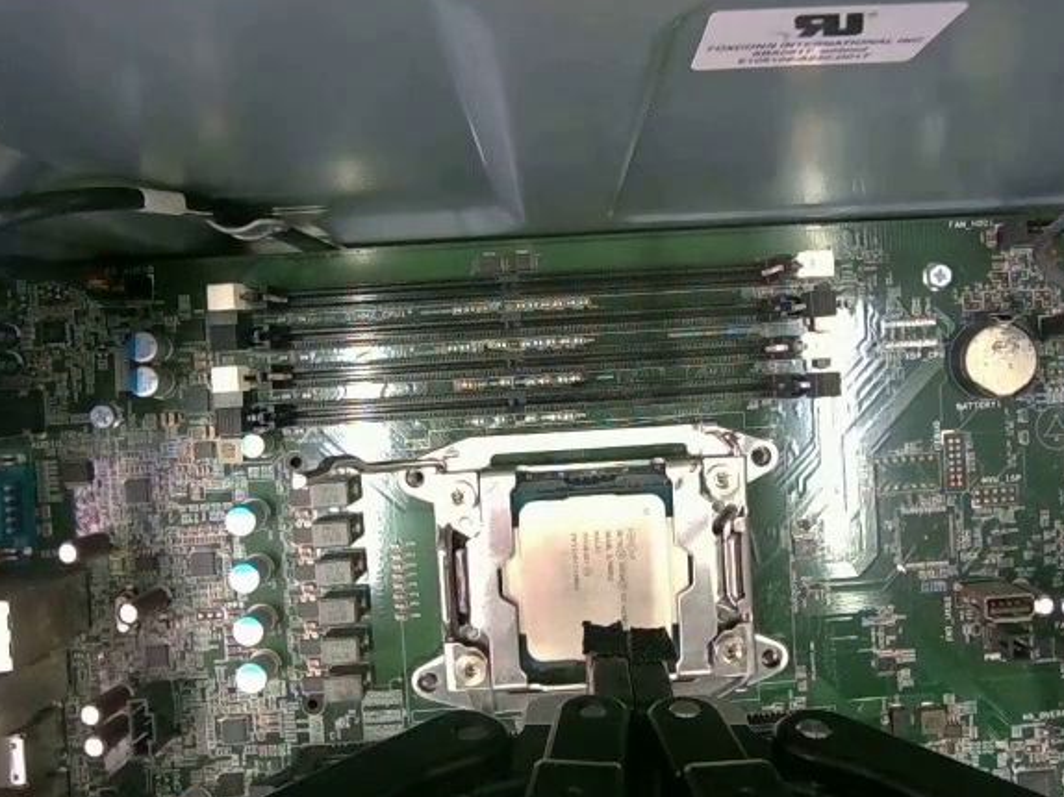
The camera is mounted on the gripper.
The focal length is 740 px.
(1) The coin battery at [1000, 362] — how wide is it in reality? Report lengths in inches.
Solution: 0.9 inches or so.
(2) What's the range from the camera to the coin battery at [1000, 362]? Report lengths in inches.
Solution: It's about 7.9 inches away.
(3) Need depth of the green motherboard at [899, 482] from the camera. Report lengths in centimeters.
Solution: That's 20.6 centimeters.
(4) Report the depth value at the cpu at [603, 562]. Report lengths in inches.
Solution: 7.7 inches from the camera.
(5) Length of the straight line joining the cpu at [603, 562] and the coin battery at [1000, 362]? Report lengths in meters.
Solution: approx 0.121 meters
